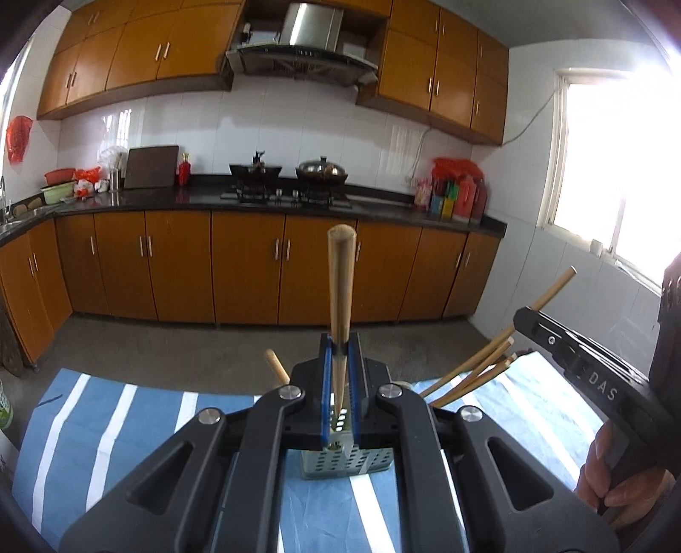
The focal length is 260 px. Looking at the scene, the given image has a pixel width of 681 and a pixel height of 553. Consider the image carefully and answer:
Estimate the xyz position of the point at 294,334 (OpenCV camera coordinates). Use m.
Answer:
(-0.278, 0.345, 1.552)

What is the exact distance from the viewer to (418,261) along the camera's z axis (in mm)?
1572

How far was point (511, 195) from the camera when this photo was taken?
1559 mm

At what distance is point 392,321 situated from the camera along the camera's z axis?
6.019 feet

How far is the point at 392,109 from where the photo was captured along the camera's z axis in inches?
59.64

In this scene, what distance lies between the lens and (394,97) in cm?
127.8

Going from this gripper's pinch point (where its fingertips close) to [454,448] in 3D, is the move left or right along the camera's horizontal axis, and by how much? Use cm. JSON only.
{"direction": "right", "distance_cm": 3.2}

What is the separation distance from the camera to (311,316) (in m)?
1.558

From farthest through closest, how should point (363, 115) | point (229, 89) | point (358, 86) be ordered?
point (363, 115), point (358, 86), point (229, 89)

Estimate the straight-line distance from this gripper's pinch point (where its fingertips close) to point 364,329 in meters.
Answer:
1.626

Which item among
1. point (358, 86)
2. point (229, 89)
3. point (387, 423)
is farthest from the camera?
point (358, 86)

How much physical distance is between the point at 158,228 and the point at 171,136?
793 mm

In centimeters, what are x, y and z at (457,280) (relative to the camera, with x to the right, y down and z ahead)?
(83.3, 1.6, 172.7)

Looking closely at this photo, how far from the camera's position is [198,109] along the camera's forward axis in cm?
130.2

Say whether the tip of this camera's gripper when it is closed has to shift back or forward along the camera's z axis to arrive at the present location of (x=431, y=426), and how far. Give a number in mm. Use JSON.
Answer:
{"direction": "back", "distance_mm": 73}

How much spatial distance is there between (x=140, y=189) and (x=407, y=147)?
1.988 metres

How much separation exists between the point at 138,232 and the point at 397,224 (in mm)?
1425

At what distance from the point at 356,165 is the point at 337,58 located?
2.699 ft

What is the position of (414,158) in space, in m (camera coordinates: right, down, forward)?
(0.587, -0.941, 1.843)

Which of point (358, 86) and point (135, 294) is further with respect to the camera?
point (358, 86)

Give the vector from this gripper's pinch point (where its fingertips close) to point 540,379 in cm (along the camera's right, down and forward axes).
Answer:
(51.5, 22.5, 35.5)

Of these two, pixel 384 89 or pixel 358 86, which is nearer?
pixel 384 89

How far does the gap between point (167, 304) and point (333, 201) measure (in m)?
1.160

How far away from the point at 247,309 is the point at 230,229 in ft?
1.575

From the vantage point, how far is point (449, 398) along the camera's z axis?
217 mm

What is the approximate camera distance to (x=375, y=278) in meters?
1.548

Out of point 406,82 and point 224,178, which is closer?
point 406,82
